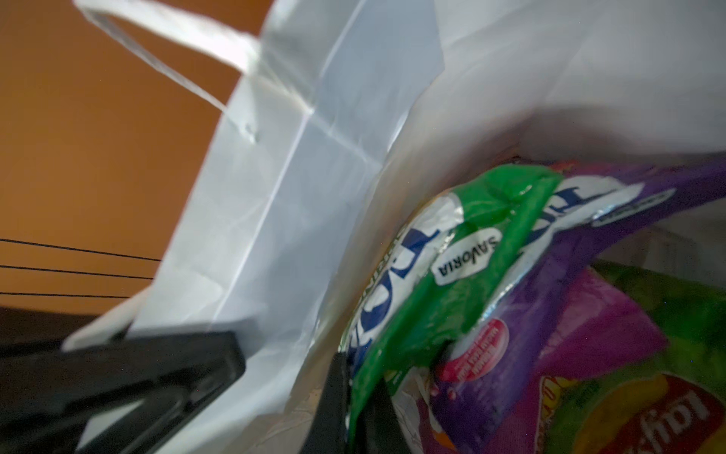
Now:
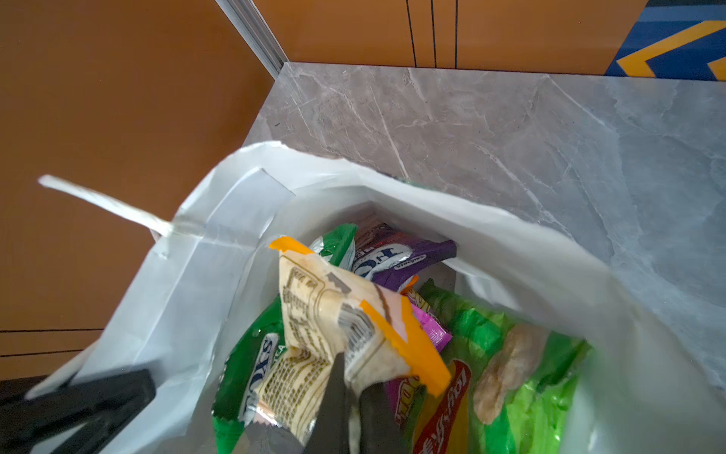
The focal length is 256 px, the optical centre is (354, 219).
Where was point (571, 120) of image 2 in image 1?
out of view
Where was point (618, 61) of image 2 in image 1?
out of view
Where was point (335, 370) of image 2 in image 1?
on the gripper
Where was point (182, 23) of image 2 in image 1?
out of view
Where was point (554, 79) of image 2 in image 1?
out of view
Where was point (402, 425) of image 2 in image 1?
[548, 441]
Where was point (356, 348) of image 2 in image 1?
moved
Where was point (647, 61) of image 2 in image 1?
out of view
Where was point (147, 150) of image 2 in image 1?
hidden
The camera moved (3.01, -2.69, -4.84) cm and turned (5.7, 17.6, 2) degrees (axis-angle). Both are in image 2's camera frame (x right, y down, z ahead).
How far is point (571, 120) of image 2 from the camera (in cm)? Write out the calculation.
Same point in image 1: out of view, so can't triangulate
Depth ≈ 33.6 cm
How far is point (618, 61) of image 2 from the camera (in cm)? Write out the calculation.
Same point in image 1: out of view, so can't triangulate
Depth ≈ 33.8 cm
